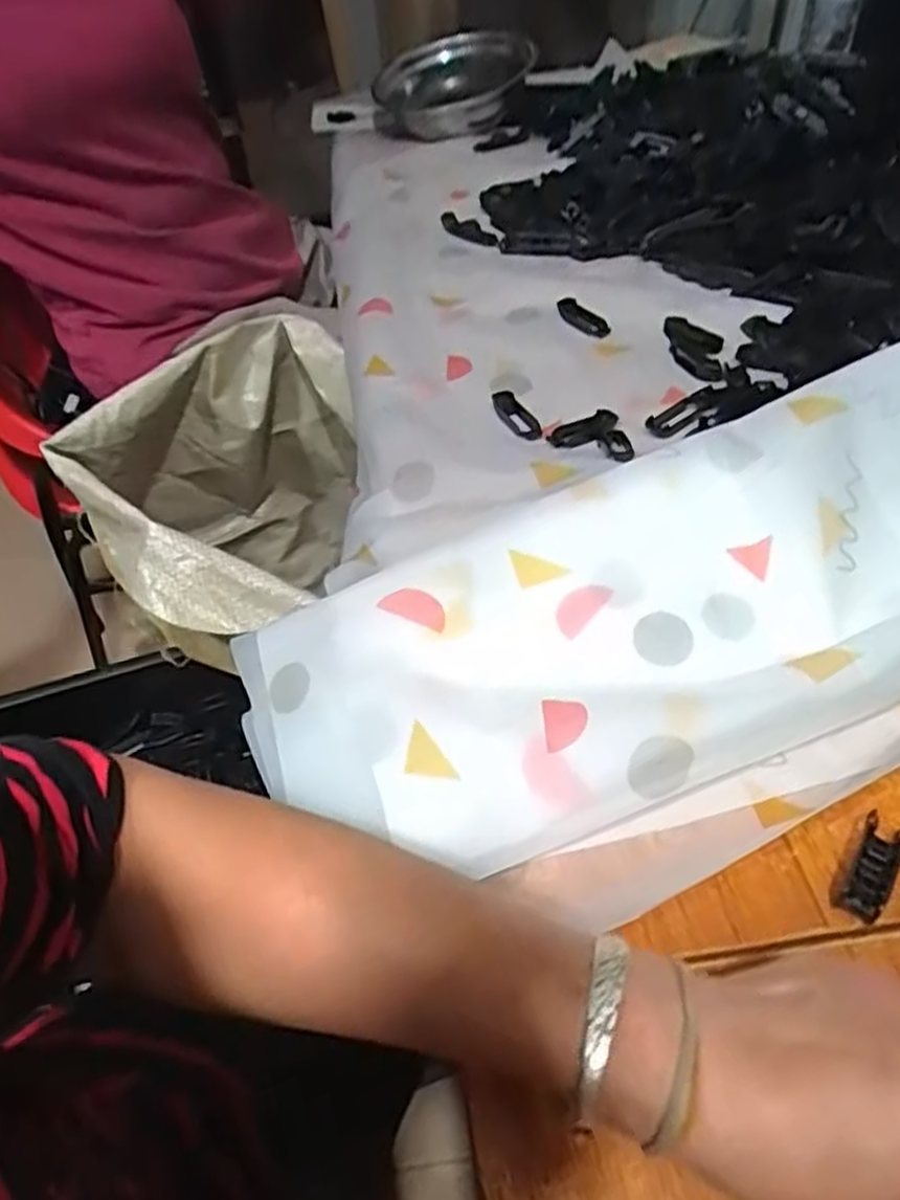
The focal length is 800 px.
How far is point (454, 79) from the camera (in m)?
0.951
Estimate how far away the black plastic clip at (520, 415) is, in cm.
59.4
